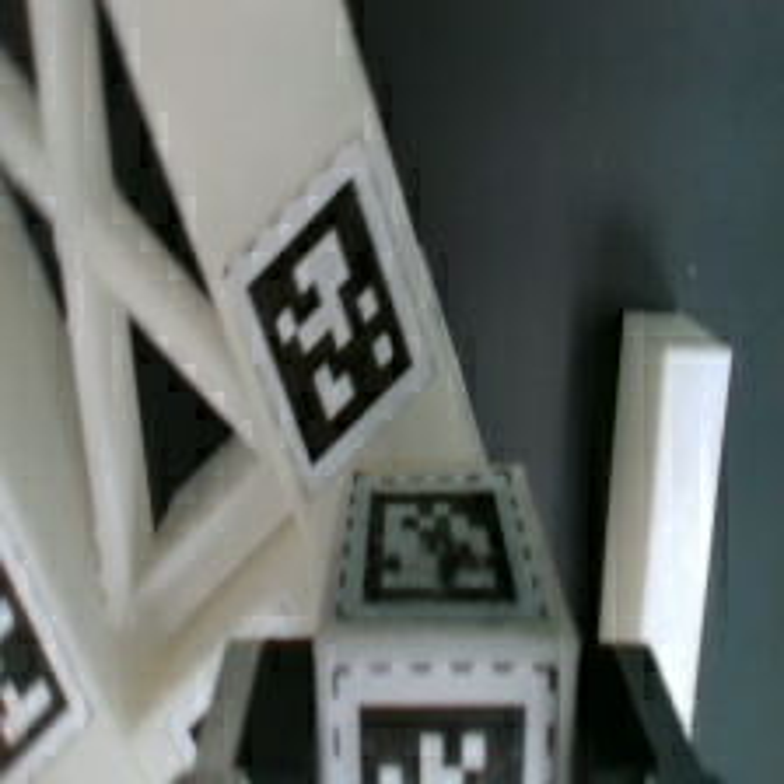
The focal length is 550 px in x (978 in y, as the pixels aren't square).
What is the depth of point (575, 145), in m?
0.18
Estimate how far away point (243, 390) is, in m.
0.10
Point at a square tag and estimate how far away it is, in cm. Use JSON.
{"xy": [323, 302], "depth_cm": 8.7}
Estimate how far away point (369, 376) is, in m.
0.09
